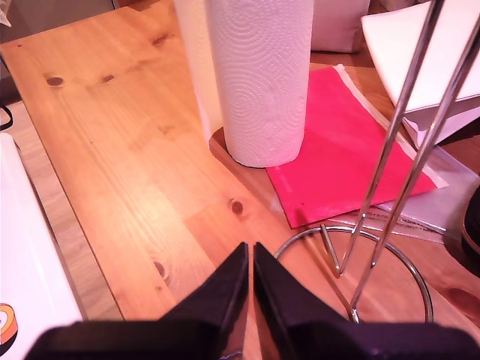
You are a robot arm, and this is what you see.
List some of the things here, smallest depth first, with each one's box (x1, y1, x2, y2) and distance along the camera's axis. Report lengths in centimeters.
white paper towel roll: [176, 0, 314, 167], 29.2 cm
white folded paper: [175, 0, 223, 142], 30.9 cm
red plastic envelope: [267, 68, 436, 227], 37.2 cm
white folded paper: [362, 0, 480, 147], 44.5 cm

